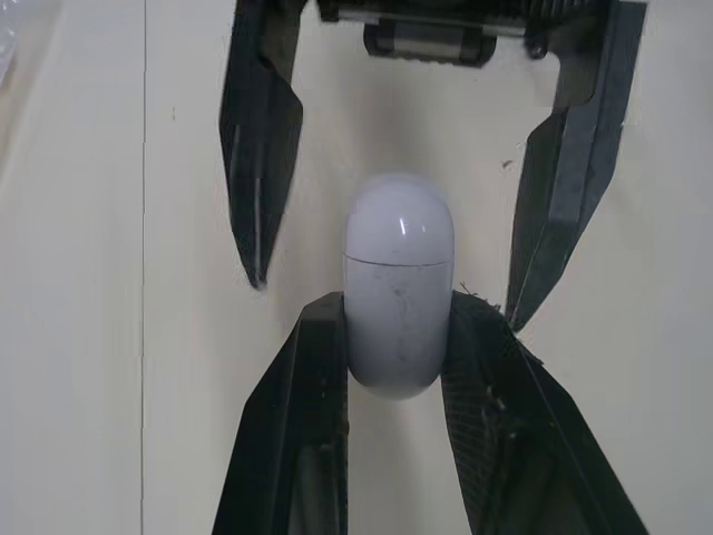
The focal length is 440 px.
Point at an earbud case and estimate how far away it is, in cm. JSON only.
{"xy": [400, 291], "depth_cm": 7.6}
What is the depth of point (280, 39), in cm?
10.8
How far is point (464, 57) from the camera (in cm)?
12.1
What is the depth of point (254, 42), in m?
0.098
